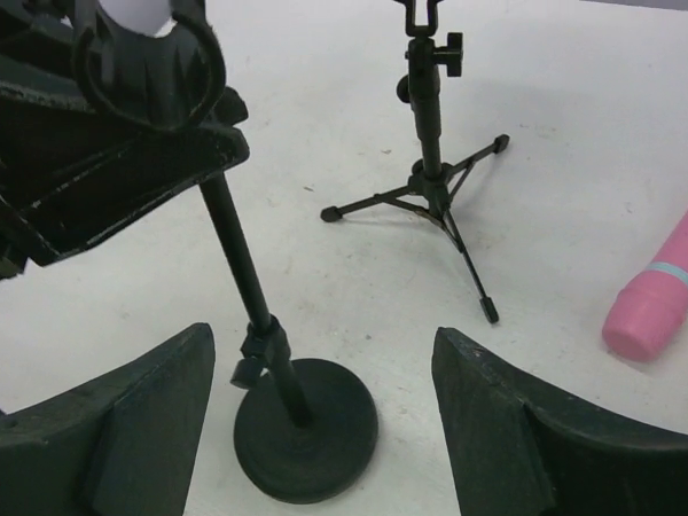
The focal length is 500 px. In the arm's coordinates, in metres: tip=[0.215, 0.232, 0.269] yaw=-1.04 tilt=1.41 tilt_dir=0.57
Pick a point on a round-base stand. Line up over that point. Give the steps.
Round-base stand: at (304, 463)
Spot straight below the gripper: (419, 472)
Gap right in the picture ~ -0.085 m
Gap up in the picture ~ 0.008 m
Picture right, in the arm's axes = (cos(yaw), sin(yaw)) = (cos(-1.04), sin(-1.04)) = (0.506, -0.862)
Picture up, in the arm's axes = (-sin(yaw), cos(yaw)) = (0.862, 0.506)
Move = gap right * picture right + gap up * picture up = -0.085 * (0.506, -0.862) + 0.008 * (0.862, 0.506) = (-0.036, 0.077) m
New position = tip + move = (0.215, 0.232) + (-0.036, 0.077) = (0.179, 0.309) m
Distance to move = sqrt((-0.036)**2 + 0.077**2) = 0.085 m
Lined up already (within 0.02 m)? 0.085 >= 0.02, so no
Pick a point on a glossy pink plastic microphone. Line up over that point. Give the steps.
Glossy pink plastic microphone: at (648, 314)
Spot straight below the gripper: (419, 472)
Gap right in the picture ~ 0.175 m
Gap up in the picture ~ 0.091 m
Picture right, in the arm's axes = (cos(yaw), sin(yaw)) = (cos(-1.04), sin(-1.04)) = (0.506, -0.862)
Picture up, in the arm's axes = (-sin(yaw), cos(yaw)) = (0.862, 0.506)
Move = gap right * picture right + gap up * picture up = 0.175 * (0.506, -0.862) + 0.091 * (0.862, 0.506) = (0.167, -0.105) m
New position = tip + move = (0.215, 0.232) + (0.167, -0.105) = (0.382, 0.127) m
Distance to move = sqrt(0.167**2 + (-0.105)**2) = 0.197 m
Lined up already (within 0.02 m)? 0.197 >= 0.02, so no
